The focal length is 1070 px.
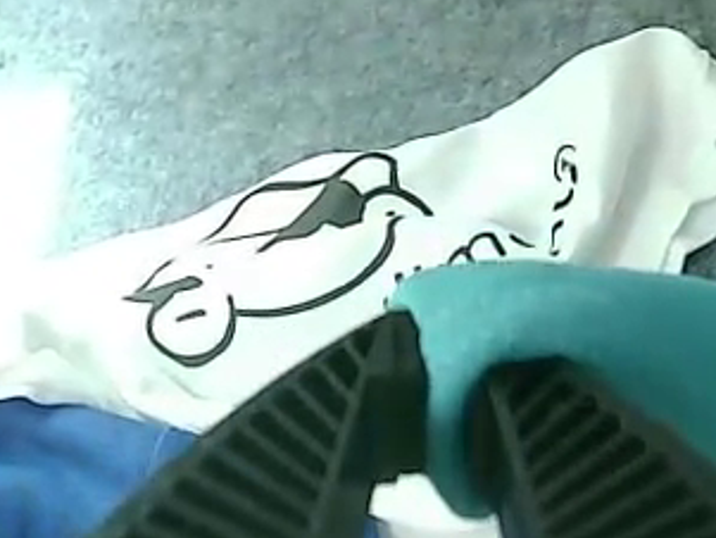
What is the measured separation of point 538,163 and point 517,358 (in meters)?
0.21

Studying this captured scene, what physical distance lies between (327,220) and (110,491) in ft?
0.32

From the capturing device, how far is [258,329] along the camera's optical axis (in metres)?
0.32

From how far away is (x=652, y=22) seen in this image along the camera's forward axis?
13.30 inches

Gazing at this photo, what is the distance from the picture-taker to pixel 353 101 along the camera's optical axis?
393 mm

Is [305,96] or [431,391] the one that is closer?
[431,391]

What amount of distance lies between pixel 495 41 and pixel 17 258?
212 millimetres

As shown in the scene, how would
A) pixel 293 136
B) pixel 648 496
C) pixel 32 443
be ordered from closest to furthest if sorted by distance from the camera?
1. pixel 648 496
2. pixel 32 443
3. pixel 293 136

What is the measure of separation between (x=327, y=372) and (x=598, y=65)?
8.34 inches

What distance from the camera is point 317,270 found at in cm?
32.1

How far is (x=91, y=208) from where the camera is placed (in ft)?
1.44

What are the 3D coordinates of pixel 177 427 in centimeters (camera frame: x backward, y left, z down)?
(-30.3, 4.8, 4.2)

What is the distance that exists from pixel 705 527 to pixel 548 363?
0.105 feet

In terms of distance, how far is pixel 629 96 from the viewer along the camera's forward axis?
0.30m

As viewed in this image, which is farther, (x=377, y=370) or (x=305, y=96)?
(x=305, y=96)

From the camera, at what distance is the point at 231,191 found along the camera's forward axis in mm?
403

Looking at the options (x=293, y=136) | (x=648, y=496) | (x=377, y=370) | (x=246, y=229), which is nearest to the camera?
(x=648, y=496)

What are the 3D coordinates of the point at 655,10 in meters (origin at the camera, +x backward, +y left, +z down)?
(-0.339, -0.097, -0.084)

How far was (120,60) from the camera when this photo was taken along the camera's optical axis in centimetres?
47.6

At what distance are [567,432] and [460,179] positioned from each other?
0.747ft

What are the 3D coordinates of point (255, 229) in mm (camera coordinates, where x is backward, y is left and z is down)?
(-355, 33, -13)

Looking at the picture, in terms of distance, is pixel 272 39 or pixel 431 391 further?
pixel 272 39

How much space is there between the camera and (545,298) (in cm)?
12.6
